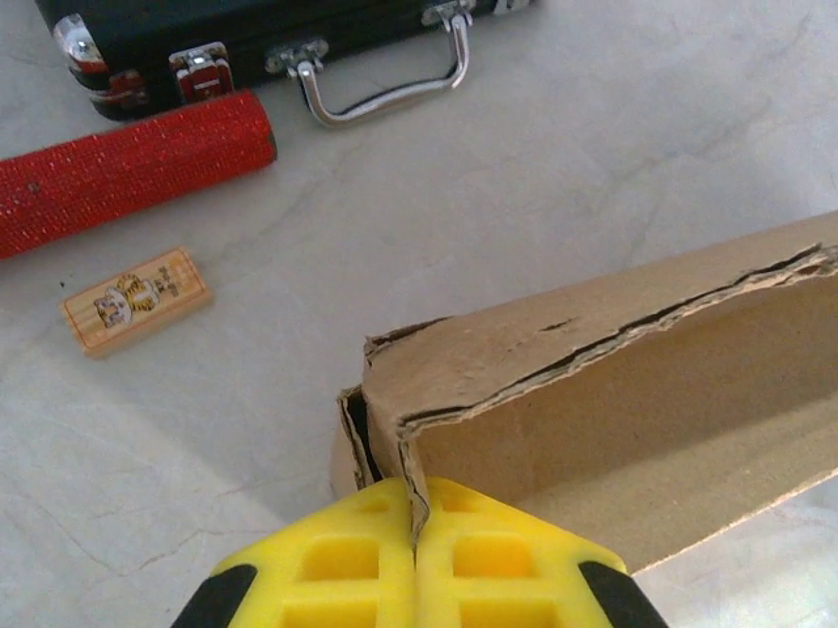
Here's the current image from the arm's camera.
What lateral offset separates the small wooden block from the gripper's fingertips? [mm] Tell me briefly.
127 mm to the left to line up with the small wooden block.
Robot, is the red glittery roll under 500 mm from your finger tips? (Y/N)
Y
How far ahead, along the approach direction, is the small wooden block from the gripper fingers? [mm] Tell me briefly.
Around 146 mm forward.
